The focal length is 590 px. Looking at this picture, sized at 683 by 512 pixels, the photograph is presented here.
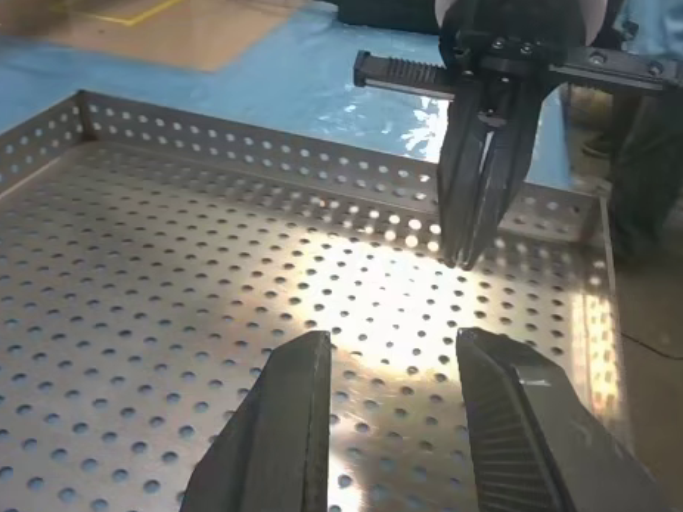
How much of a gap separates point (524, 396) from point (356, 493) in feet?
0.55

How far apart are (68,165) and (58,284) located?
135 mm

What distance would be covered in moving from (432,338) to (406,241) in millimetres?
87

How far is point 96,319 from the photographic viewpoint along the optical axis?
289mm

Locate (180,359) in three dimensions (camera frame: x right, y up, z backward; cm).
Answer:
(-7.7, -5.0, -27.2)

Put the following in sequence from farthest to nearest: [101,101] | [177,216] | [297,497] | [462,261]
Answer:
[101,101]
[177,216]
[462,261]
[297,497]

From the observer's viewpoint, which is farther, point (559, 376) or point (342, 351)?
point (342, 351)

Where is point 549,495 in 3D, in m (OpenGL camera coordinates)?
(0.022, -0.026, -0.060)

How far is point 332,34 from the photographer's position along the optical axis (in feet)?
2.40

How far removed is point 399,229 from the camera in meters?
0.38

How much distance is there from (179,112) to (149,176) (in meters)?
0.05

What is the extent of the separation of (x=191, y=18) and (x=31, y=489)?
0.65 m

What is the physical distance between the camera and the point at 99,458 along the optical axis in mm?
225

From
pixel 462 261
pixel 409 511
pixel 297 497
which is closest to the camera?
pixel 297 497

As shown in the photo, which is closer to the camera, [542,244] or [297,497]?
[297,497]

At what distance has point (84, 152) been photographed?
1.399 ft

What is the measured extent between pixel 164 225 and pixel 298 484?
32.3cm

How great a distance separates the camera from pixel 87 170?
1.334ft

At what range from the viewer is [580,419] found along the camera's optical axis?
2.67 inches

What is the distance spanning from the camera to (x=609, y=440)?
0.07m

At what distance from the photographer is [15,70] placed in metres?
0.55

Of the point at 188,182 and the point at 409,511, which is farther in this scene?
the point at 188,182

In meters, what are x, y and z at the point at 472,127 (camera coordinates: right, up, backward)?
(0.055, 0.053, -0.246)
